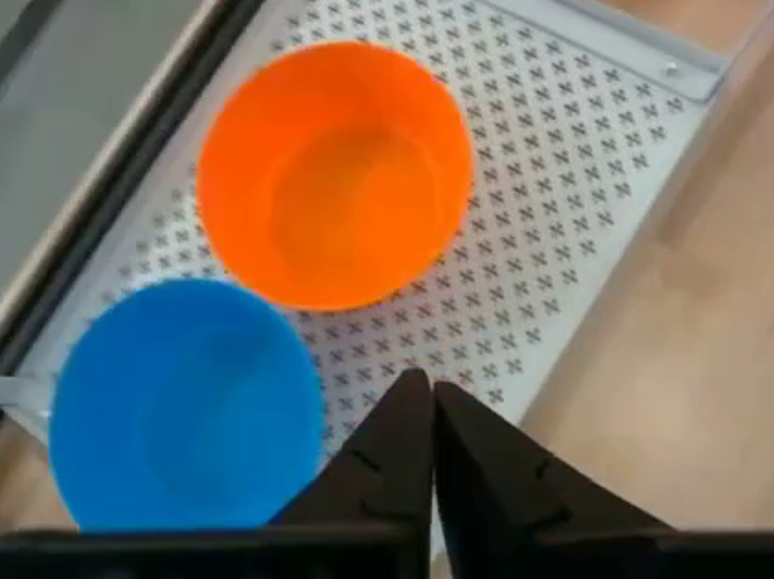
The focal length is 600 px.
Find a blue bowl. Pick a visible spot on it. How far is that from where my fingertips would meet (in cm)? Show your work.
Where the fingertips would meet: at (431, 405), depth ≈ 11.0 cm
Blue bowl: at (184, 425), depth ≈ 28.6 cm
Ahead = object depth - fingertip depth = 28.6 - 11.0 = 17.6 cm
Right of the fingertips ≈ -10.2 cm
Down from the fingertips ≈ 4.1 cm
Total distance = √(ahead² + right² + down²) = √(17.6² + (-10.2)² + 4.1²) = 20.8 cm
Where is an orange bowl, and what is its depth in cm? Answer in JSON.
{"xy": [337, 158], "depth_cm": 29.5}
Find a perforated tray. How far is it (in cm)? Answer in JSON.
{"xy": [585, 124], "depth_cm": 28.1}
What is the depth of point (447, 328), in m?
0.28
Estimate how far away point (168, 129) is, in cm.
30.5
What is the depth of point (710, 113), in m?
0.27
